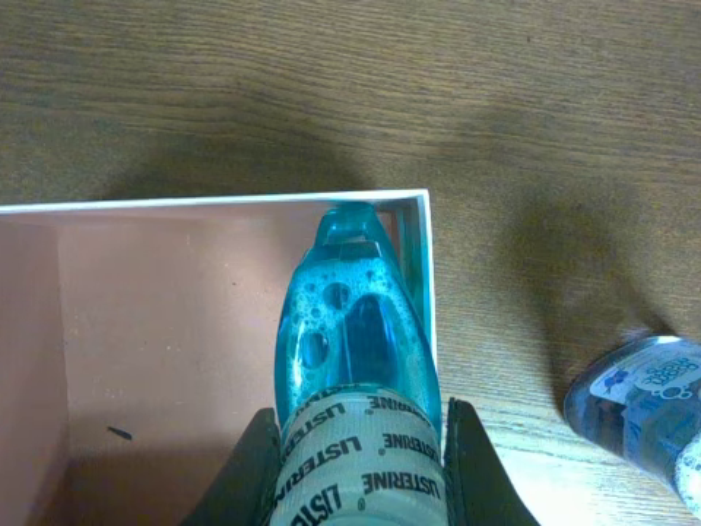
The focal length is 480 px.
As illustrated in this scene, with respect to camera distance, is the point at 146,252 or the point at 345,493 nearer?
the point at 345,493

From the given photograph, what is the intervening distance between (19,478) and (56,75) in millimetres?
215

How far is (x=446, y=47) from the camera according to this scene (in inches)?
10.82

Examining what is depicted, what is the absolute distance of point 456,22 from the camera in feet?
0.90

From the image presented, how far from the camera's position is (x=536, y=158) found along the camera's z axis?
28.0 centimetres

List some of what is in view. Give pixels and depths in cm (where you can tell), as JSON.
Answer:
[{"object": "packet", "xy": [687, 425], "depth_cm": 20.0}, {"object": "blue mouthwash bottle", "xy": [351, 329]}]

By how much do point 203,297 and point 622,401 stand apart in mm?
225

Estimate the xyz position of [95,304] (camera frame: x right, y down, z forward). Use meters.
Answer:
(-0.145, 0.024, 0.263)

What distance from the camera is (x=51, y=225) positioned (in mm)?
250

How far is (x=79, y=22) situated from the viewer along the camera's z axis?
26.0 cm

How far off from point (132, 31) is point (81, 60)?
0.109ft

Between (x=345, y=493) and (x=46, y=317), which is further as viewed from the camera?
(x=46, y=317)

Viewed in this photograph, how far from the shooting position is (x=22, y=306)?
0.753 feet

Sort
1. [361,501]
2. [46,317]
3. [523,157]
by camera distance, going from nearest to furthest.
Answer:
[361,501], [46,317], [523,157]

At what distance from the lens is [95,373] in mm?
263

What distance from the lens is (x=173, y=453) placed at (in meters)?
0.27

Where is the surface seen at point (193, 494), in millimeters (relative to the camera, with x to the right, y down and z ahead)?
(-91, 134, 269)

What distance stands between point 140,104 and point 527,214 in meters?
0.23
